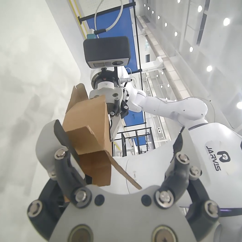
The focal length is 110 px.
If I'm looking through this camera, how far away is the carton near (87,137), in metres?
0.11 m.

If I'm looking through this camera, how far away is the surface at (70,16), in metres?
1.90 m.

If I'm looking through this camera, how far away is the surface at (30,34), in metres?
0.29 m.

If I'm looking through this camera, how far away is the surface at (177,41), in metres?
4.89 m.

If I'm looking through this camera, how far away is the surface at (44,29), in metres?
0.34 m.

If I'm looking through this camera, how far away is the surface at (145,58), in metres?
5.87 m.

